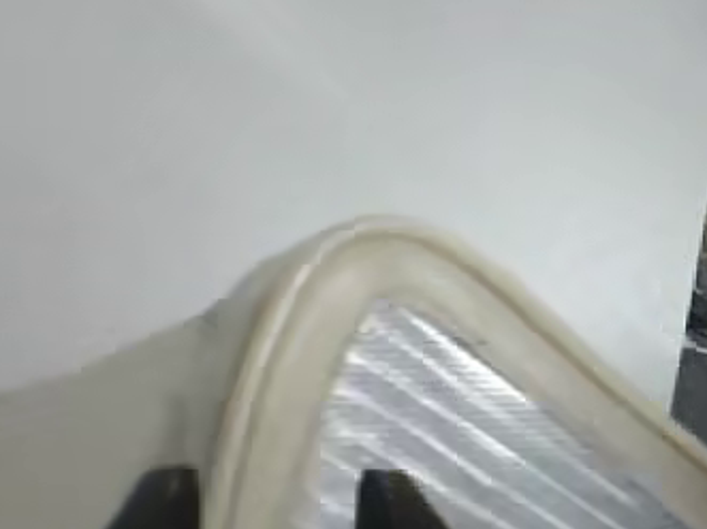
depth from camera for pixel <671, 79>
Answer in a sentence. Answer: The photo places pixel <671, 79> at a depth of 48.2 centimetres.
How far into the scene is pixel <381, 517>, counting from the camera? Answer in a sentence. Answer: From where the picture was taken, pixel <381, 517> is about 10.4 centimetres away.
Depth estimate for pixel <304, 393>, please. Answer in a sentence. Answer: From the viewpoint of this photo, pixel <304, 393> is 14.7 centimetres away.
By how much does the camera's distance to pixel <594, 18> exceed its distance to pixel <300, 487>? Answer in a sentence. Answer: The depth gap between pixel <300, 487> and the farther pixel <594, 18> is 31.6 centimetres.
